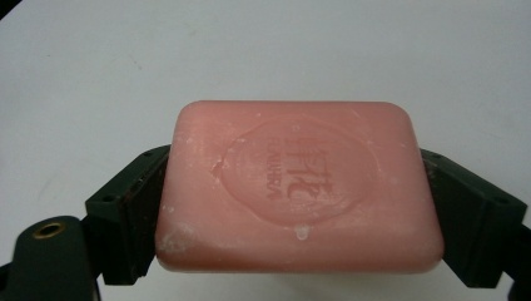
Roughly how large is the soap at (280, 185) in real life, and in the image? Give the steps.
Real size: about 7.3 cm
Edge pixels: (164, 185), (429, 187)
Size in the image = sqrt((429 - 164)^2 + (187 - 185)^2) = 265 px
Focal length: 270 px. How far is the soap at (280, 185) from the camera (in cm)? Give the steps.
Distance = focal length * real size / size in the image = 270 * 7.3 / 265 = 7.4 cm
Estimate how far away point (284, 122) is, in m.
0.083
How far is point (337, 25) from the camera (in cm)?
26.6
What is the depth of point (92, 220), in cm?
6.4
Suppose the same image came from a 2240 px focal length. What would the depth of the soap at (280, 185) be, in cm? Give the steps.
Distance = focal length * real size / size in the image = 2240 * 7.3 / 265 = 61.7 cm
